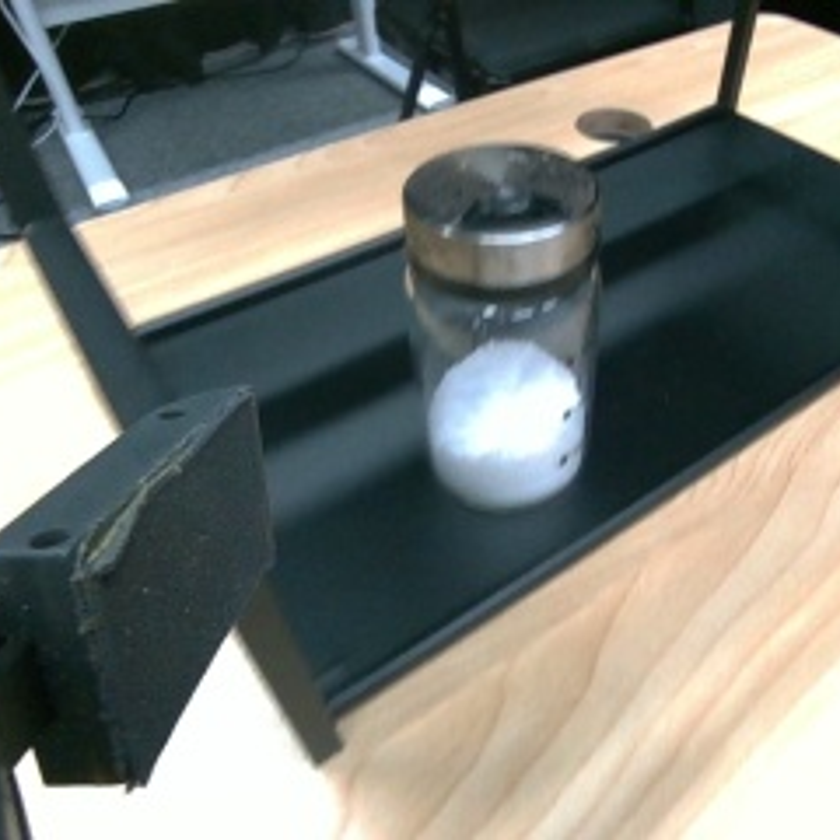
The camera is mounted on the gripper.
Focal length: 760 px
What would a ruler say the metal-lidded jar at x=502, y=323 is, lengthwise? ~0.12 m
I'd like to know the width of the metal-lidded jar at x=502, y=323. ~0.05 m
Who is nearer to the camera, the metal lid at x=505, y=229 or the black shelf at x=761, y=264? the metal lid
